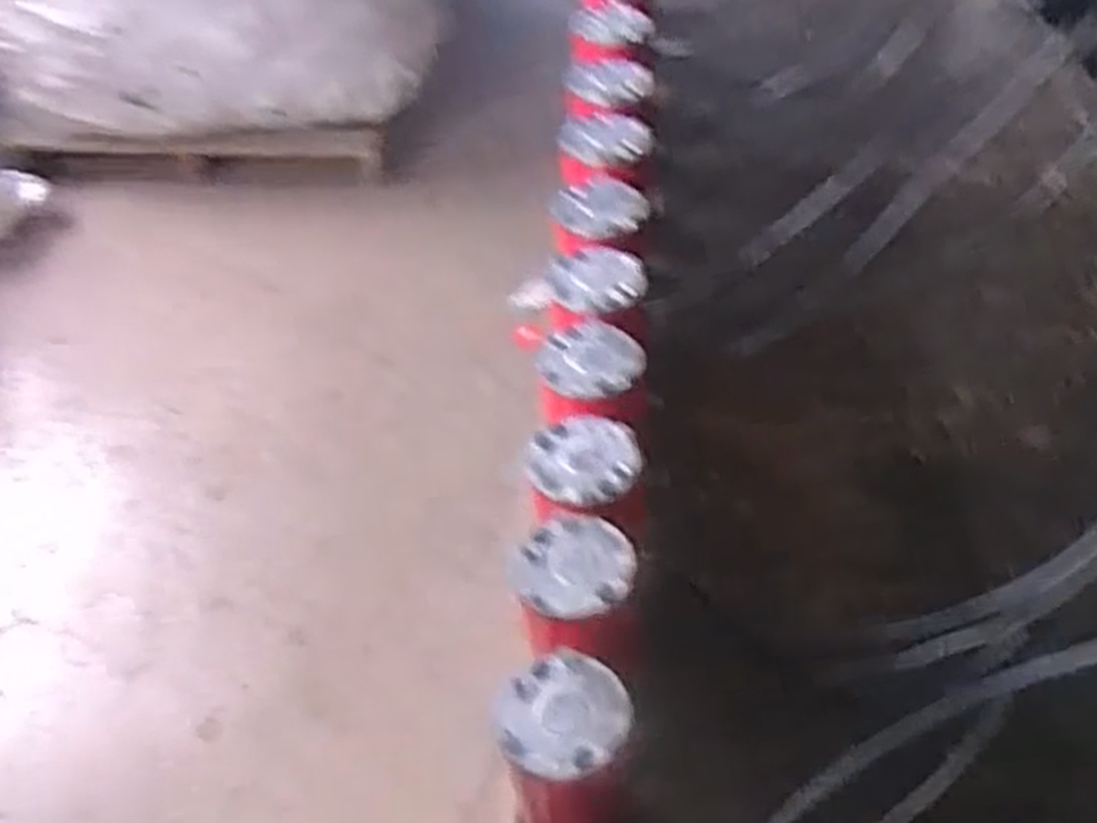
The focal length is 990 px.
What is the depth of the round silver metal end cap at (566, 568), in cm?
62.8
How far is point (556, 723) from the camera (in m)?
0.56
